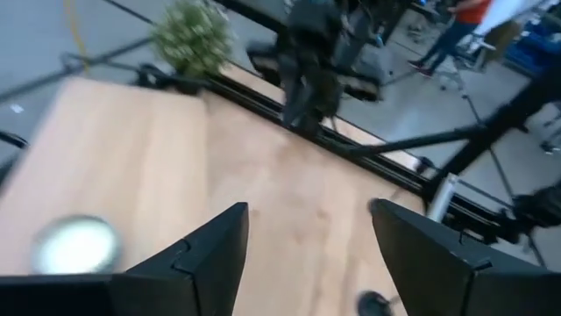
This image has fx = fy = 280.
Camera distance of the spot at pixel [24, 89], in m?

Its depth is about 1.663 meters.

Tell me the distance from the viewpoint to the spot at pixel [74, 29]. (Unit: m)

2.210 meters from the camera.

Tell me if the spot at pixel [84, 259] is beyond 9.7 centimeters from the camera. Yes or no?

yes

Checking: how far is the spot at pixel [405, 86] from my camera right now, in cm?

383.4 centimeters or so.

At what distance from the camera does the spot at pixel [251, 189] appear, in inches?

23.0 inches or so.

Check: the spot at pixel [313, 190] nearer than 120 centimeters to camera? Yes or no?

yes

